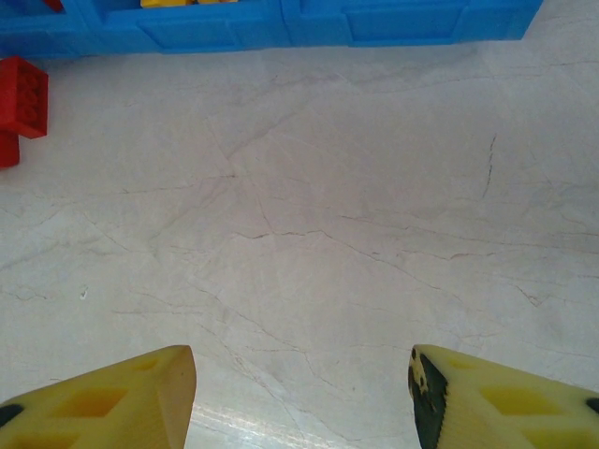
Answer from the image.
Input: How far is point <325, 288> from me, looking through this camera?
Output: around 26.0 cm
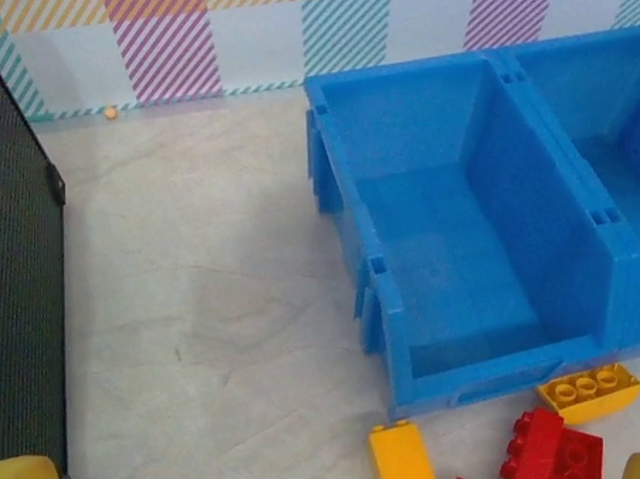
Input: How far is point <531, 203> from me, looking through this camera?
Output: around 40.3 cm
